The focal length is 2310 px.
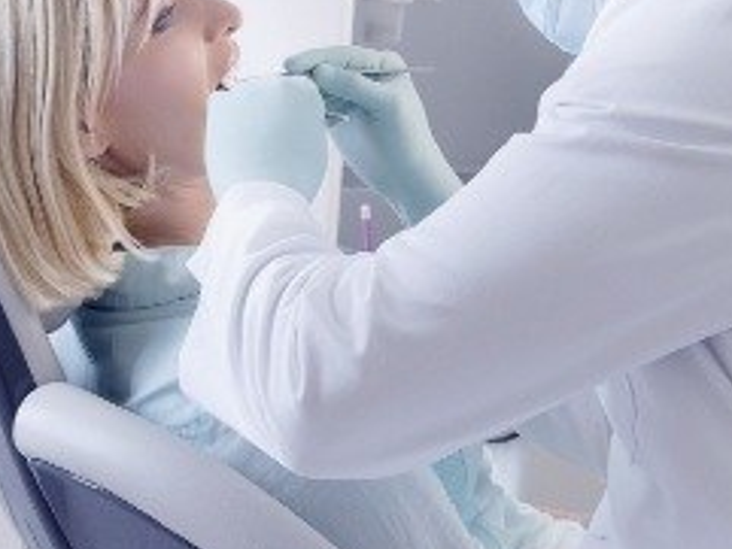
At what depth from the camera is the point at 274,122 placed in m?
1.47

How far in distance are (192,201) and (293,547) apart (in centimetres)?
52

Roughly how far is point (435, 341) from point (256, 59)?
2.08 metres

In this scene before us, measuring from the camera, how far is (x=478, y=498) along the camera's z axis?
5.83 feet

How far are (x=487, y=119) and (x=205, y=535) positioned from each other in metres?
4.85

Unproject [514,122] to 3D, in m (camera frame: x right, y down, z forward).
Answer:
(0.40, -0.41, 6.21)

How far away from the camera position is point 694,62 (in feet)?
3.97

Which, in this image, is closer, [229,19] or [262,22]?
[229,19]

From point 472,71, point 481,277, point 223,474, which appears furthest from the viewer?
point 472,71

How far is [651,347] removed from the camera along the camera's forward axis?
47.7 inches

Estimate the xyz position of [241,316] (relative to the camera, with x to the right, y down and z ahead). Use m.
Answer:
(-0.07, 0.02, 1.28)

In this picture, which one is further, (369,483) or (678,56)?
(369,483)

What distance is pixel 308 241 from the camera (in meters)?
1.32

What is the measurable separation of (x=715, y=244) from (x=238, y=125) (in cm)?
39

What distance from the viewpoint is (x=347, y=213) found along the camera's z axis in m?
4.84

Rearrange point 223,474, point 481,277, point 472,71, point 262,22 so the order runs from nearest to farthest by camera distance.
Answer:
point 481,277 → point 223,474 → point 262,22 → point 472,71

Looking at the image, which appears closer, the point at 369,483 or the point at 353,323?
the point at 353,323

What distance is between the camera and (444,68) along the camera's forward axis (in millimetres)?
6113

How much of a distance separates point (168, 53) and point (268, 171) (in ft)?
1.22

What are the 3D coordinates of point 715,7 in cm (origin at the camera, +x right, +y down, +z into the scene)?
(19, -14, 123)

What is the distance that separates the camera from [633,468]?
50.9 inches

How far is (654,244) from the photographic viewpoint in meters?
1.19
